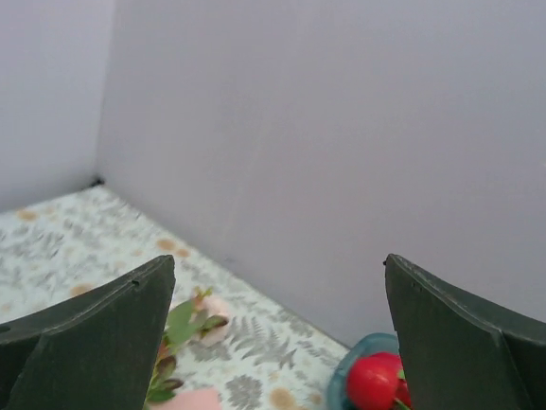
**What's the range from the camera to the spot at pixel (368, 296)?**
approximately 66.8 cm

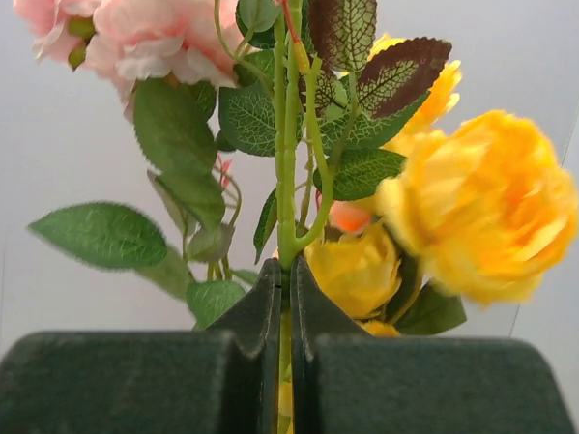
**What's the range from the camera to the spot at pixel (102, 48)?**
approximately 16.5 cm

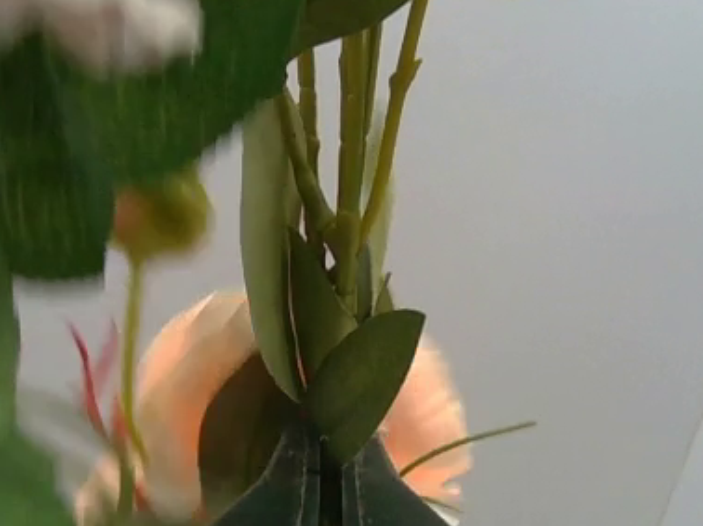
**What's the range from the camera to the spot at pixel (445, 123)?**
approximately 47.4 cm

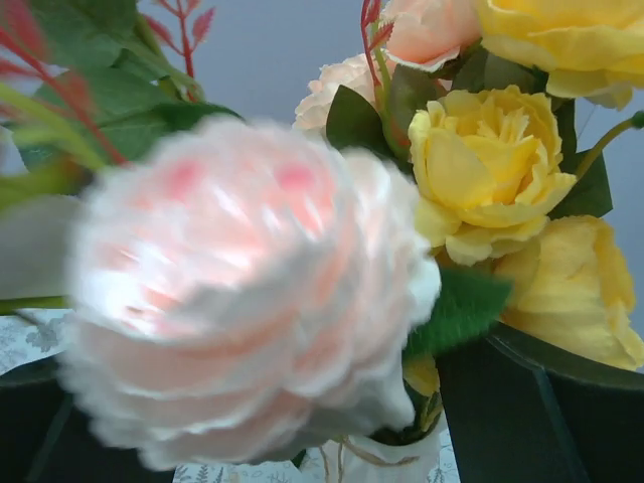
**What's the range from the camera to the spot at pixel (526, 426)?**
approximately 7.6 cm

